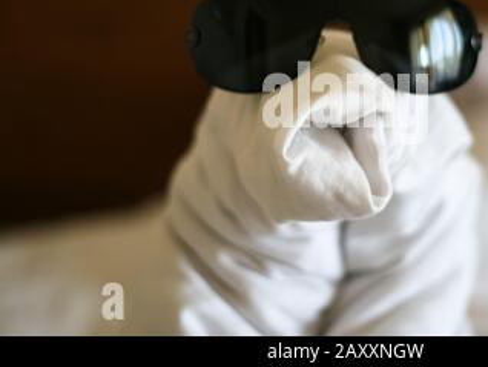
The camera sees the sunglasses at a depth of 56.8 centimetres.
